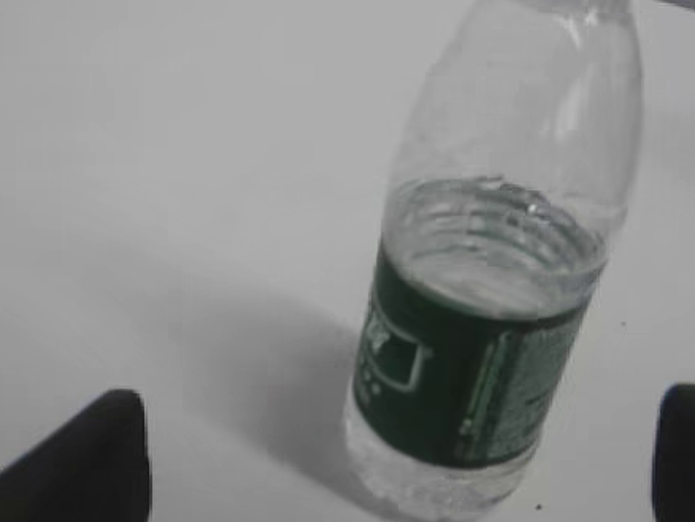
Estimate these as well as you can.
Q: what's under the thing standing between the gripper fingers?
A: a plain white surface
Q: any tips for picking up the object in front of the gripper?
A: Grip it gently around the middle so the thin wall doesn't crush, and keep it upright since the top is out of view and may be open.
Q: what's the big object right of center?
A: It's a clear plastic bottle with a green label, partly filled with clear liquid.
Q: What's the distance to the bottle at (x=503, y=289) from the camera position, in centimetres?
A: 16.9 cm
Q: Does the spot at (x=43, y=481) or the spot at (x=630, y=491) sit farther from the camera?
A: the spot at (x=630, y=491)
